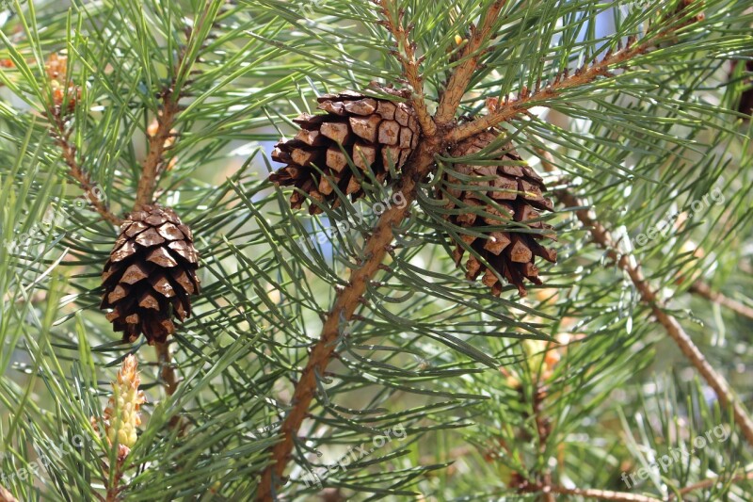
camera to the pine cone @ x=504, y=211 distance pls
303mm
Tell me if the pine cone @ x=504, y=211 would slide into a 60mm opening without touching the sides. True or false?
true
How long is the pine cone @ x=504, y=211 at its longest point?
48mm
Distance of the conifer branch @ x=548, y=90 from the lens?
322mm
